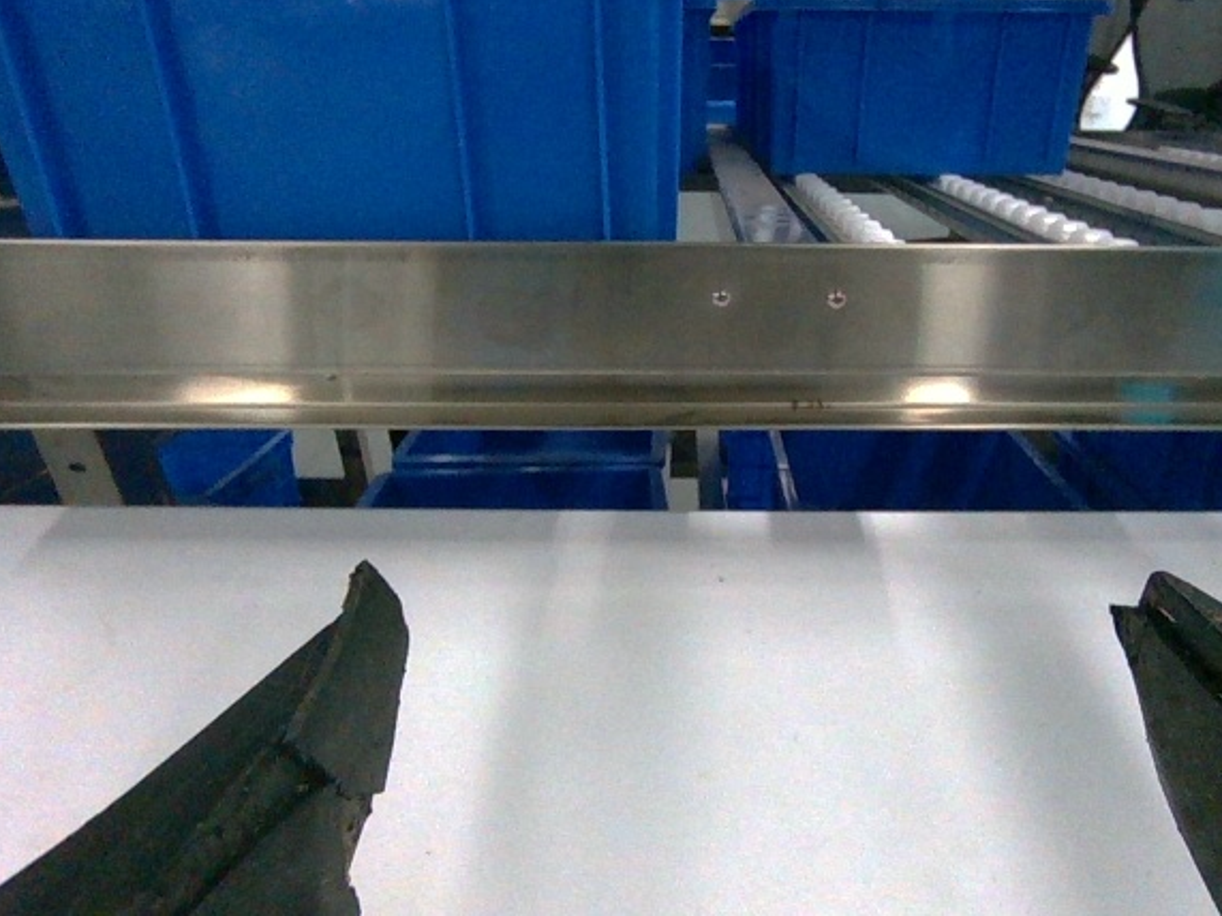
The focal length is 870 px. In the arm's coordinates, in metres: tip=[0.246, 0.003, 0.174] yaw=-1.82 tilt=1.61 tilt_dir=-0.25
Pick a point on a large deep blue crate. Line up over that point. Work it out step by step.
Large deep blue crate: at (358, 63)
Where the gripper would land: below the image
Error right in the image ≈ -0.159 m
Error up in the image ≈ 0.345 m
Image right, in the arm's axes = (cos(yaw), sin(yaw)) = (cos(-1.82), sin(-1.82)) = (-0.247, -0.969)
Image up, in the arm's axes = (-sin(yaw), cos(yaw)) = (0.969, -0.247)
Move = error right × image right + error up × image up = -0.159 × (-0.247, -0.969) + 0.345 × (0.969, -0.247) = (0.374, 0.069) m
Target = tip + move = (0.246, 0.003) + (0.374, 0.069) = (0.620, 0.072) m
Length of the move = √(0.374² + 0.069²) = 0.380 m
Lined up already (within 0.02 m)? 0.380 ≥ 0.02, so no
